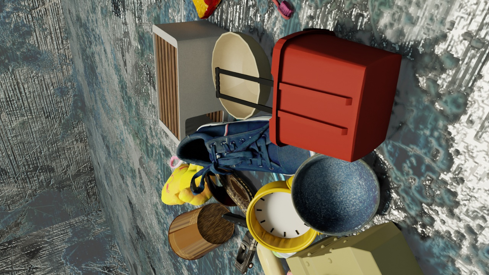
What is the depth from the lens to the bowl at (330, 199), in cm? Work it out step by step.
Opposite edges: (291, 194), (380, 194)
Real span parallel to the image plane ≈ 12.4 cm
Span in pixels = 380 - 291 = 89 px
Focal length ≈ 350 px
Distance from the camera = focal length × real span / span in pixels = 350 × 12.4 / 89 = 48.8 cm
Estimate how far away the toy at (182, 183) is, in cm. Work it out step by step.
Opposite edges: (161, 195), (212, 195)
Real span parallel to the image plane ≈ 13.9 cm
Span in pixels = 212 - 161 = 51 px
Distance from the camera = focal length × real span / span in pixels = 350 × 13.9 / 51 = 95.4 cm
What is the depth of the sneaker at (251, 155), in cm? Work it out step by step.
Opposite edges: (191, 178), (309, 153)
Real span parallel to the image plane ≈ 21.1 cm
Span in pixels = √((309 - 191)² + (178 - 153)²) = 121 px
Distance from the camera = focal length × real span / span in pixels = 350 × 21.1 / 121 = 61.0 cm
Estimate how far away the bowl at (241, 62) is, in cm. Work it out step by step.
Opposite edges: (232, 31), (243, 119)
Real span parallel to the image plane ≈ 15.8 cm
Span in pixels = √((243 - 232)² + (119 - 31)²) = 89 px
Distance from the camera = focal length × real span / span in pixels = 350 × 15.8 / 89 = 62.1 cm
